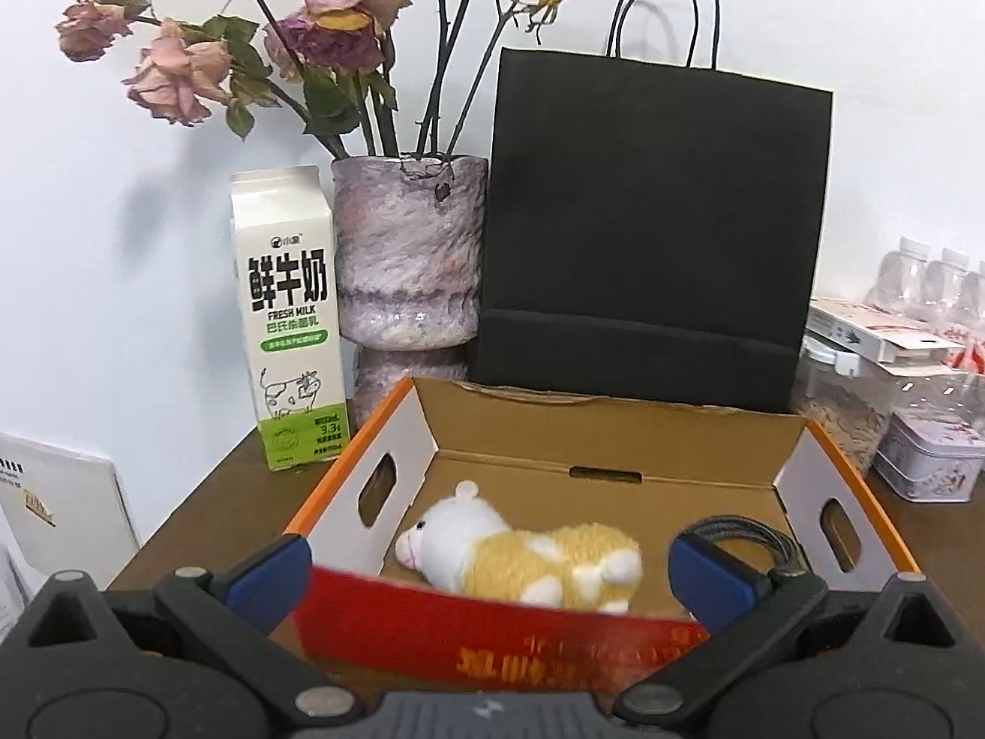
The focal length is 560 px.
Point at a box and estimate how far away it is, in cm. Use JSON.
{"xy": [929, 457], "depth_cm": 39.0}
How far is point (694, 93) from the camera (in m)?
0.340
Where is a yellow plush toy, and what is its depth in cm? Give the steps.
Position in the image: (462, 545)
Opposite edges: (417, 522), (632, 593)
Span in pixels = sqrt((632 - 417)**2 + (593 - 522)**2) = 226 px
Actual span ~ 12.6 cm
Distance from the camera = focal length * actual span / span in pixels = 560 * 12.6 / 226 = 31.2 cm
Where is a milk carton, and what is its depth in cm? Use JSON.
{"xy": [278, 206], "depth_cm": 36.9}
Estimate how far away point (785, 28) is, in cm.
38.4
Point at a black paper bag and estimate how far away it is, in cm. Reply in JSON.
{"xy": [653, 217], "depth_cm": 38.0}
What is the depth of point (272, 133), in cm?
49.0
